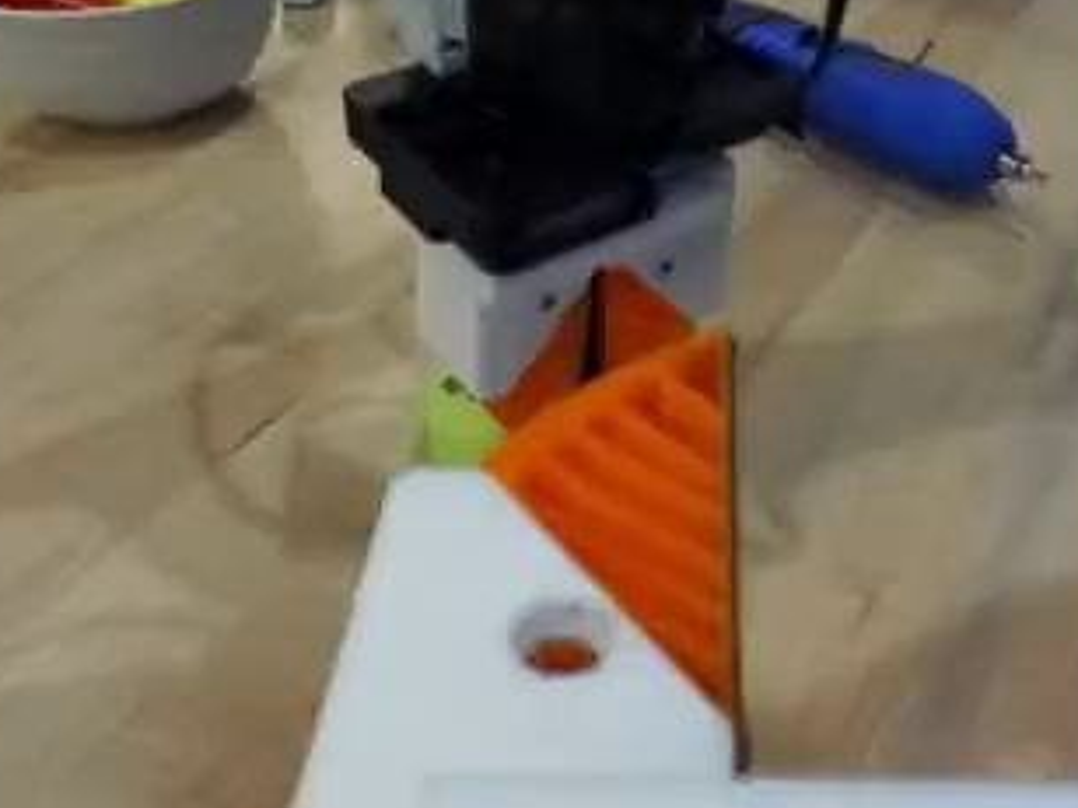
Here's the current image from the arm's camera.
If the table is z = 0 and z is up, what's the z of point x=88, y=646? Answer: 0 mm
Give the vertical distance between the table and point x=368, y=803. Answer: 199 mm
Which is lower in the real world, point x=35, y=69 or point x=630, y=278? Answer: point x=35, y=69
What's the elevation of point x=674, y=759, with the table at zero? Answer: 200 mm
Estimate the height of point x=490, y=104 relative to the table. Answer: 145 mm
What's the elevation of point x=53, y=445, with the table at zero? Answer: 0 mm
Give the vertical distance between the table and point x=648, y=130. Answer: 141 mm
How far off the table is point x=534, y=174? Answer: 138 mm
